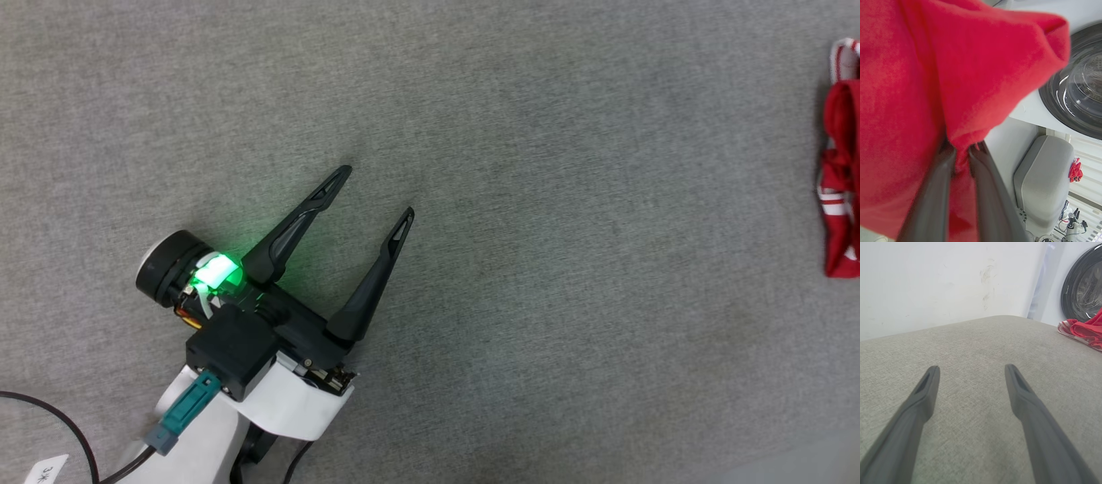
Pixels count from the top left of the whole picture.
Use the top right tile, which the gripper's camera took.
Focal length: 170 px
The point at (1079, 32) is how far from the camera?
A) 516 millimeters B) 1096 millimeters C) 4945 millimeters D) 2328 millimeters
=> A)
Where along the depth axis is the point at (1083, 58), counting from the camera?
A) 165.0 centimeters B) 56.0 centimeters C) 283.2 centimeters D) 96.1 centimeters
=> B)
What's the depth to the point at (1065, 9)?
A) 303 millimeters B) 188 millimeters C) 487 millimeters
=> C)
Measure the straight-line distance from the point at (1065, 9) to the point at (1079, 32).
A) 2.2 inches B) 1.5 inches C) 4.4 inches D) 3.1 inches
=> D)
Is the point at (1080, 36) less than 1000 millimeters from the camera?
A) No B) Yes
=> B)
